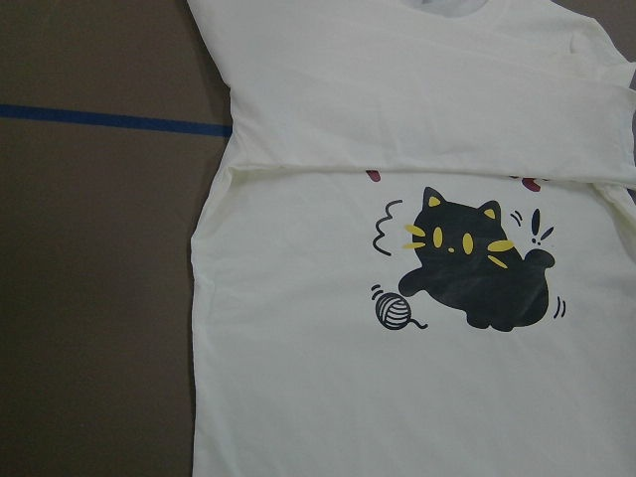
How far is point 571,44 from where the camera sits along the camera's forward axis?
53.1 cm

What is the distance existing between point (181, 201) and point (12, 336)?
14.2 cm

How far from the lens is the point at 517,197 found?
445 millimetres

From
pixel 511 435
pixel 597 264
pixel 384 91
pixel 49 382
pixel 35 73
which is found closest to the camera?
pixel 49 382

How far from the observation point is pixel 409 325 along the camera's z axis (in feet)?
1.243

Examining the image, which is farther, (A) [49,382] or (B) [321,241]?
(B) [321,241]

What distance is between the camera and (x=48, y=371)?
0.978 feet

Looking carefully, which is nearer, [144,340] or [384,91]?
[144,340]

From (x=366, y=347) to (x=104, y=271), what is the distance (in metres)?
0.201

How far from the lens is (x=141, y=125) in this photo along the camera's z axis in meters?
0.356

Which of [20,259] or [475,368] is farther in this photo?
[475,368]

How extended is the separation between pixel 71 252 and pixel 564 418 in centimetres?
42.1

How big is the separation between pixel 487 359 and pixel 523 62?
12.58 inches

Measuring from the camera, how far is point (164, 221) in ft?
1.128

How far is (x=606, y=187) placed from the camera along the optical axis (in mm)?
484

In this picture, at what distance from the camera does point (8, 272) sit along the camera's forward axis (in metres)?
0.305

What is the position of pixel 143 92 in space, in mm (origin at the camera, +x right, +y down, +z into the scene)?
(-137, -116, 363)

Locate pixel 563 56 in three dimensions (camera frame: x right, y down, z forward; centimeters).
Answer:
(27.7, -20.9, 52.1)

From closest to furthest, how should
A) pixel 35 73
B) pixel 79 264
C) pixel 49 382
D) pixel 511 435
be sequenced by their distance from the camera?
pixel 49 382 → pixel 79 264 → pixel 35 73 → pixel 511 435

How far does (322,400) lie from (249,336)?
73mm

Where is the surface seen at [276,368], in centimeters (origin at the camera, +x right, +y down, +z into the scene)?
(-3.1, 9.3, 34.0)

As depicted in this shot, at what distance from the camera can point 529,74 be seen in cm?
49.1

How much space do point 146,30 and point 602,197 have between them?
1.533 ft
